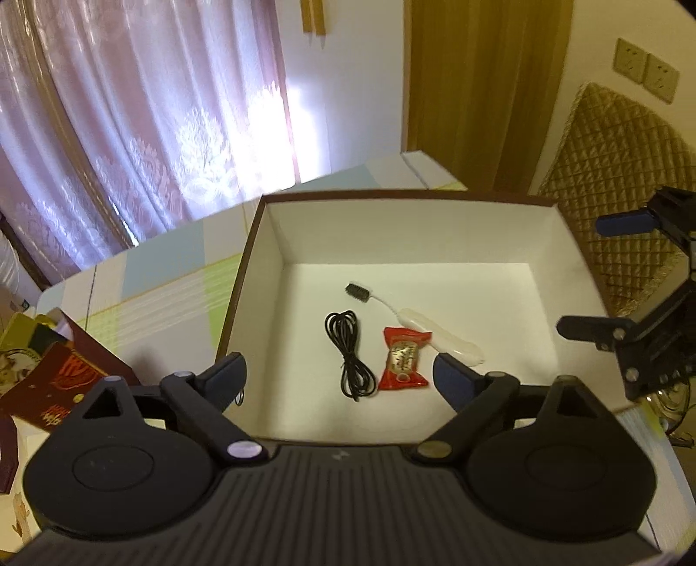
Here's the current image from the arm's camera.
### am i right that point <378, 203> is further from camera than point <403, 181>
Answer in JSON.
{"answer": false}

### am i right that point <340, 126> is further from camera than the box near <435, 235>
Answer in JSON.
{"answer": true}

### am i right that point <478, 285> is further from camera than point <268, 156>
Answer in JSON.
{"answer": false}

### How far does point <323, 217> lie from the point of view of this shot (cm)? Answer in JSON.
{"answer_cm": 35.7}

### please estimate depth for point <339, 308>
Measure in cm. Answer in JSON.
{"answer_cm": 38.2}

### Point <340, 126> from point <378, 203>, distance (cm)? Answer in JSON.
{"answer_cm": 64.8}

